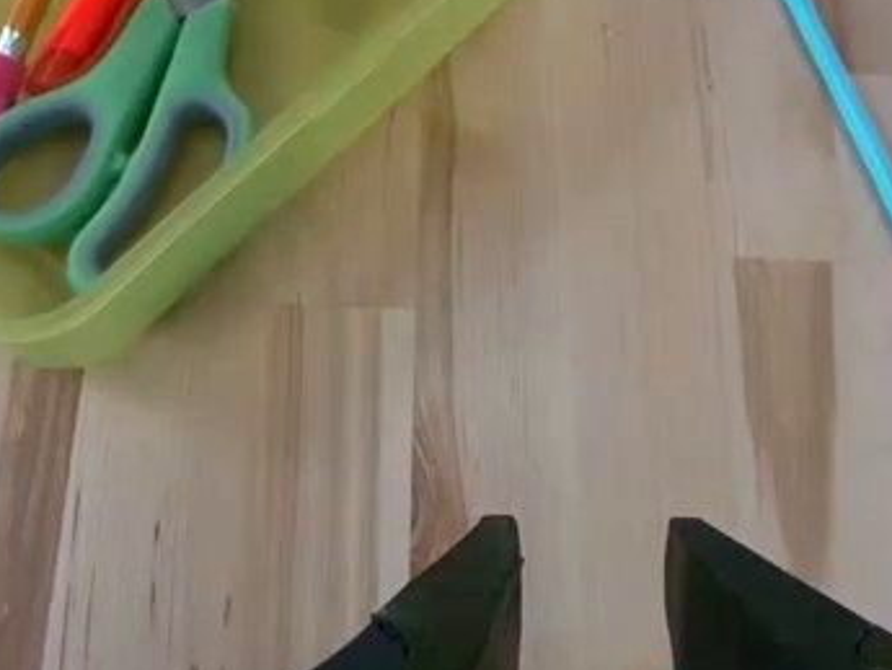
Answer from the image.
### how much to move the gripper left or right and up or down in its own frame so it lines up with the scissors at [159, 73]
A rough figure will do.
12 cm left, then 7 cm up.

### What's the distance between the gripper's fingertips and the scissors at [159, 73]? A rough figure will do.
Roughly 23 cm.

